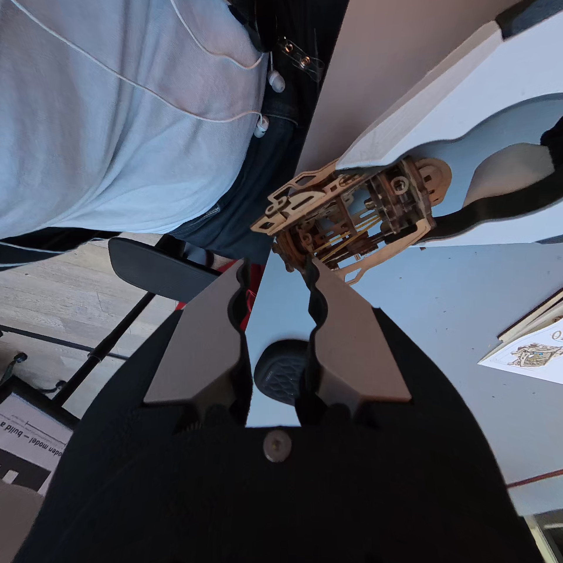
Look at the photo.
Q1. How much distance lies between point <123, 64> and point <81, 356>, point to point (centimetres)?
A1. It's about 226.7 cm.

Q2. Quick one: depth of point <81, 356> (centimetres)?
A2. Roughly 177.0 cm.

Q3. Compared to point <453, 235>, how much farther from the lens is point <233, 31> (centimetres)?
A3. Point <233, 31> is farther by 4.1 cm.

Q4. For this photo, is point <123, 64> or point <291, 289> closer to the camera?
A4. The nearer one is point <123, 64>.

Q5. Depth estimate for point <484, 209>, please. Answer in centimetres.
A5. Maybe 11.0 cm.

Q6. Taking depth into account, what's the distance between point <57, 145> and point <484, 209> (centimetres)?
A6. Roughly 22.6 cm in a straight line.

